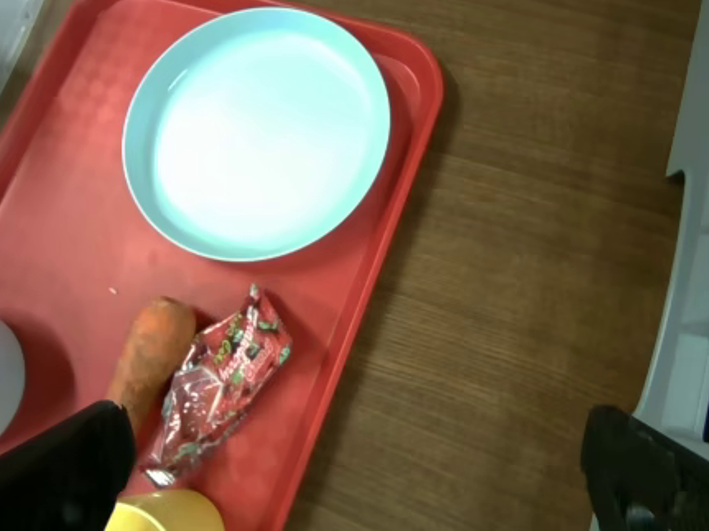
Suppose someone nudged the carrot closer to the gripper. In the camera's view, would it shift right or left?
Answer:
right
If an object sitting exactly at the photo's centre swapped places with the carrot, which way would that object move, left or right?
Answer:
left
